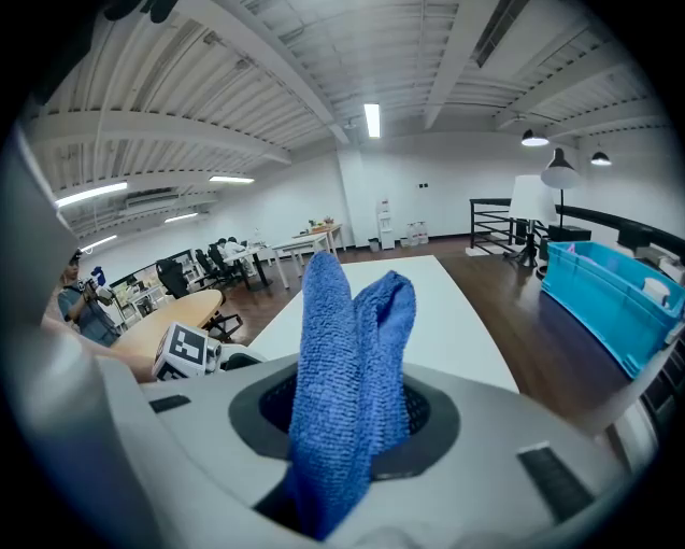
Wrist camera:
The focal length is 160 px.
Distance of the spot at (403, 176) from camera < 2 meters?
no
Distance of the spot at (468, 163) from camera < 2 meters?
no
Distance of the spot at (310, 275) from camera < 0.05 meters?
no
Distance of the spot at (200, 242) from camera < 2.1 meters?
no
